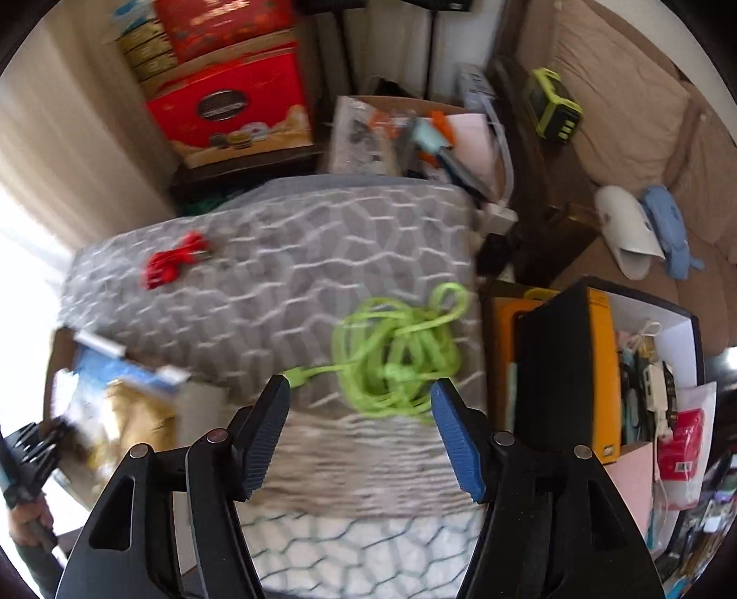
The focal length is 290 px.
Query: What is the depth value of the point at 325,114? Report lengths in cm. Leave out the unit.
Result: 62.3
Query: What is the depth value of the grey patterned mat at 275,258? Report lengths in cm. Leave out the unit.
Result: 25.9
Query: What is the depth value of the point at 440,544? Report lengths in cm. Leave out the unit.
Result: 16.5
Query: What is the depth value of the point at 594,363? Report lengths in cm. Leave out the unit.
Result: 15.1
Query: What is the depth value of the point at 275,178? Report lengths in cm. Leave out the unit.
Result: 59.9
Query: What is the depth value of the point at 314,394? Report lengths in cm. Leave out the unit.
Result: 21.6
